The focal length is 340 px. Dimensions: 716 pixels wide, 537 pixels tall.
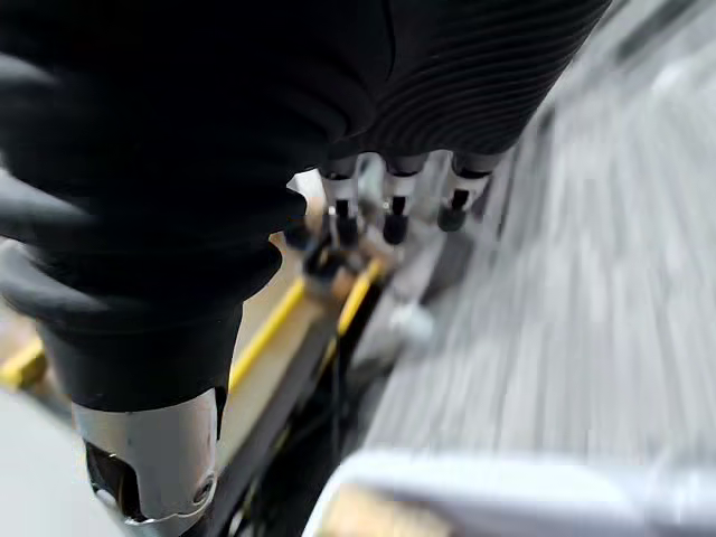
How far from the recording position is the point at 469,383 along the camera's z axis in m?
1.059

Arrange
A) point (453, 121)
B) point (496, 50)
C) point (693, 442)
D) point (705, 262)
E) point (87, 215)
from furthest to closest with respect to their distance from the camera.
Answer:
point (705, 262), point (693, 442), point (453, 121), point (496, 50), point (87, 215)

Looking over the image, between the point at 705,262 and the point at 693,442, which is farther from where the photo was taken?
the point at 705,262

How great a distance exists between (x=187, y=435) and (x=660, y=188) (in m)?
1.208

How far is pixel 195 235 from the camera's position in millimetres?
47

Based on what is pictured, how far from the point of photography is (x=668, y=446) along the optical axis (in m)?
0.531

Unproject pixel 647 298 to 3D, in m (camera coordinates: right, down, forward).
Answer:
(0.647, 0.033, 0.726)

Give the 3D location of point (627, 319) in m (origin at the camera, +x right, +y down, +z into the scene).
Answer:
(0.612, 0.080, 0.738)

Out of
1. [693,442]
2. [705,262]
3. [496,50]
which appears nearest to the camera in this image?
[496,50]

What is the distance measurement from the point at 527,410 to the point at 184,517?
917 millimetres

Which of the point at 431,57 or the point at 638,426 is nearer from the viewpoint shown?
the point at 431,57

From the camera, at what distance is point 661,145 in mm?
961

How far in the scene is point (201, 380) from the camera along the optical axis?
0.061 metres

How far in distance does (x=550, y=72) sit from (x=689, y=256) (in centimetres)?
91.7

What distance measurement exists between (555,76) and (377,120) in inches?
1.67

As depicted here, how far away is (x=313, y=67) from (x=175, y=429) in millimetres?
63

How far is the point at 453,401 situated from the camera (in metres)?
1.074

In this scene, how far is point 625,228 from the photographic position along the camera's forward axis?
2.946ft

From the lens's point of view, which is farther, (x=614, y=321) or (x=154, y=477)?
(x=614, y=321)

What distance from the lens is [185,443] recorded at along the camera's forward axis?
0.207ft

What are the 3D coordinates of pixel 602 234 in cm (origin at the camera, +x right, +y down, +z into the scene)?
(72.6, -13.8, 96.2)

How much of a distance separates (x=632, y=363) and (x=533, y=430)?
0.249 metres

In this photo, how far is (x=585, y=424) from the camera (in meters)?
0.676
